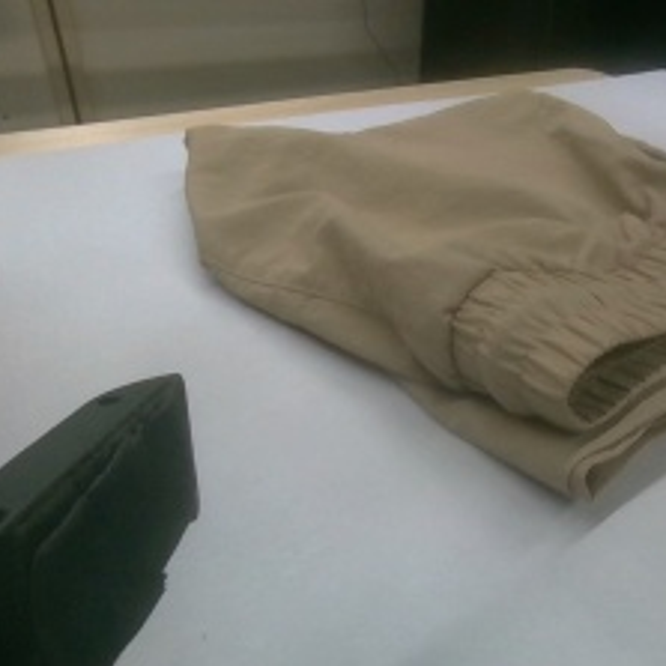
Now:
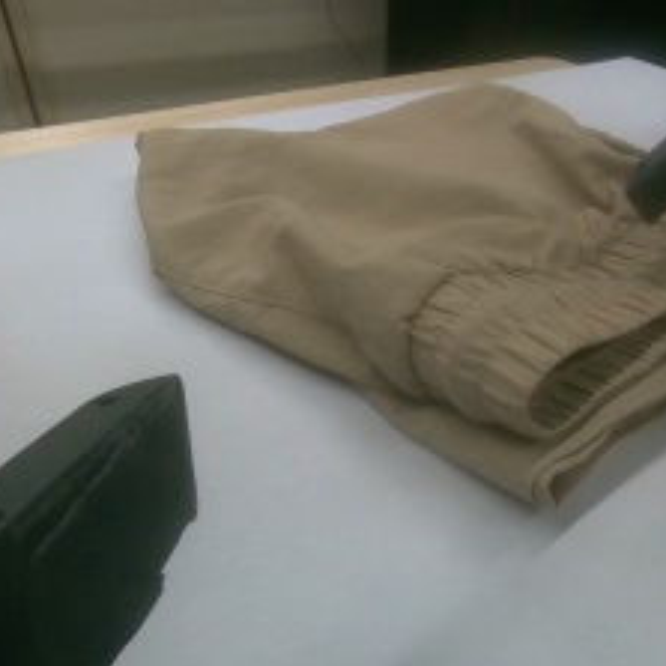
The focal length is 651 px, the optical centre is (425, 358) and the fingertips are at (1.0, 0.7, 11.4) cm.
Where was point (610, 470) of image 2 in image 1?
[647, 465]
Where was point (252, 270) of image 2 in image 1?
[297, 261]
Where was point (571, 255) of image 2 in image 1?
[609, 258]
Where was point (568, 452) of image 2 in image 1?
[605, 446]
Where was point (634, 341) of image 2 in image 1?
out of view
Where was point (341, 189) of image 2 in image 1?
[384, 188]
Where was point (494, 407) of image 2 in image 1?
[534, 399]
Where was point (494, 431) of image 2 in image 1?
[532, 423]
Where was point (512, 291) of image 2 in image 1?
[552, 288]
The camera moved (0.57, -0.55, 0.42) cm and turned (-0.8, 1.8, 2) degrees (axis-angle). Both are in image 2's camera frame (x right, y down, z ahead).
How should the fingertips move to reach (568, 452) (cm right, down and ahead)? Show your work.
Same point in image 1: (605, 446)
Lens distortion: small
With the camera's turn undone = (605, 446) rotated by (0.8, -1.8, -2) degrees = (586, 430)
Shift in y = 430 - 452 = -22 px
Pixels from centre = 430 - 358 = 72 px
Depth = (focal length * move down - pixels from centre * move ahead) / shift = (651 * (-0.55) - 72 * 0.42) / (-22) = (-358.05 - 30.24) / (-22) = -388.29 / (-22) = 17.6 cm
Right of the camera = (x - centre x) * depth / focal length = (568 - 425) * 17.6 / 651 = 3.9 cm
Down from the camera = (y - centre y) * depth / focal length = (452 - 358) * 17.6 / 651 = 2.5 cm
From the fingertips = (right, down, depth) - fingertips = (3.9, 2.5, 17.6) - (1.0, 0.7, 11.4) = (2.9, 1.8, 6.2) cm
Is that point where the fingertips would close? no
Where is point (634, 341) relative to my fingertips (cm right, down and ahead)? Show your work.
Same point in image 1: out of view, so can't triangulate
Estimated depth ~ 20.7 cm
Right of the camera = (x - centre x) * depth / focal length = (634 - 425) * 20.7 / 651 = 6.6 cm
Down from the camera = (y - centre y) * depth / focal length = (341 - 358) * 20.7 / 651 = -0.5 cm
From the fingertips = (right, down, depth) - fingertips = (6.6, -0.5, 20.7) - (1.0, 0.7, 11.4) = (5.6, -1.2, 9.3) cm
Is that point where the fingertips would close? no
